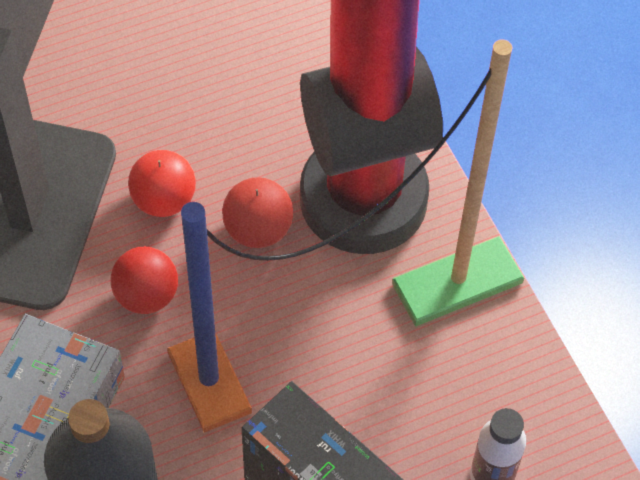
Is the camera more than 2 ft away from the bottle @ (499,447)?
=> Yes.
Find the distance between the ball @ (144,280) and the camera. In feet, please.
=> About 5.1 ft.
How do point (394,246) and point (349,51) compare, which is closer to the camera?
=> Point (349,51).
